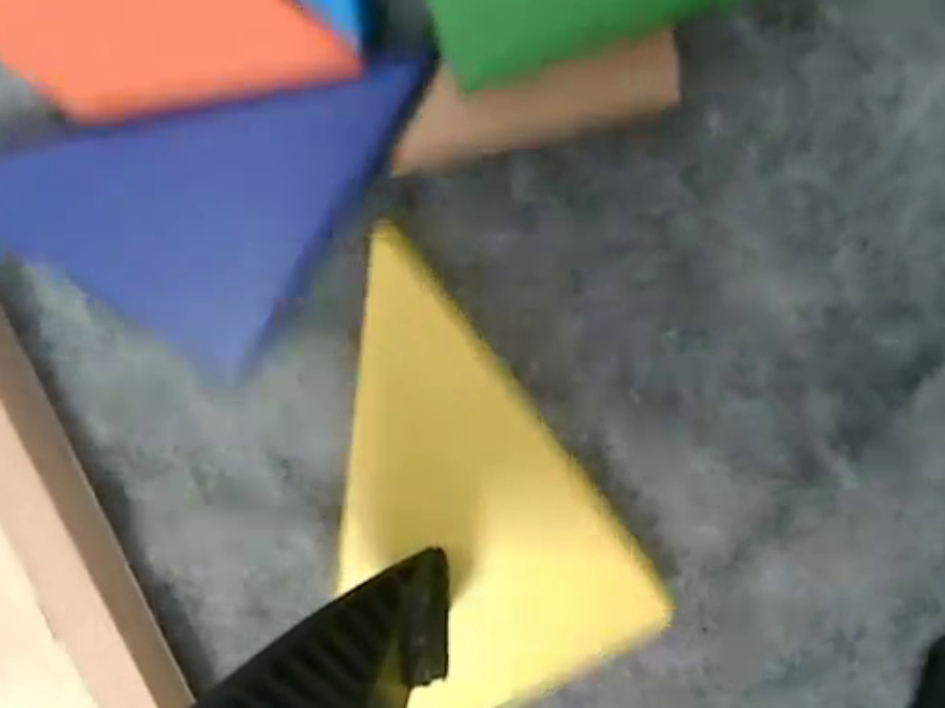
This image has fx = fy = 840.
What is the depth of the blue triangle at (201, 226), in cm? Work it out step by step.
Actual span ≈ 3.2 cm
Edges: (177, 113), (234, 377)
Apparent span = √((234 − 177)² + (377 − 113)²) = 270 px
Distance = focal length × actual span / apparent span = 840 × 3.2 / 270 = 10.0 cm
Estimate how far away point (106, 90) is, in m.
0.097
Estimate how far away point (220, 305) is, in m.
0.105
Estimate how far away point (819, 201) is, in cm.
10.6
